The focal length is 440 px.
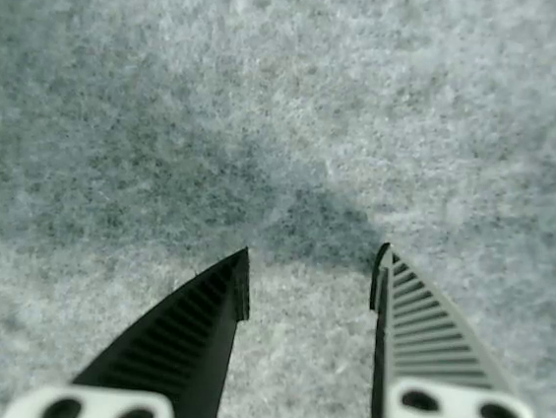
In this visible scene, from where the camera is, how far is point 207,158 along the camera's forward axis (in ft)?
0.386

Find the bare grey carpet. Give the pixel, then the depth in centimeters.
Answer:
(254,82), 11.2 centimeters

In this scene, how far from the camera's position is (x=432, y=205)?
0.393ft

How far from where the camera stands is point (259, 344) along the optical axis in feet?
0.435

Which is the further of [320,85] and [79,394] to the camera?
[320,85]

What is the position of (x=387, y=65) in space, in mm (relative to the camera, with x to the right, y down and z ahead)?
(27, -36, 111)

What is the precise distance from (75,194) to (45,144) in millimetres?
15

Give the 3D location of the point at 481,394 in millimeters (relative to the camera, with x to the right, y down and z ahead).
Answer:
(34, 31, 75)

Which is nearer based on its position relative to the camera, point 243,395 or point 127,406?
point 127,406

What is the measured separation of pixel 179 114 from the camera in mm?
115

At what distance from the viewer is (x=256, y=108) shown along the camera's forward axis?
114 millimetres

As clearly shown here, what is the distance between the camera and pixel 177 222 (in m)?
0.123

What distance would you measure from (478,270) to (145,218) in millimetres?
93

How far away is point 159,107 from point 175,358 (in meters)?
0.062

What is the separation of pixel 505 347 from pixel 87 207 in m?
0.125

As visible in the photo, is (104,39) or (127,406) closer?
(127,406)

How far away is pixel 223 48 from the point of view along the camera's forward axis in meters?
0.110

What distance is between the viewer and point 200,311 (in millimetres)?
103
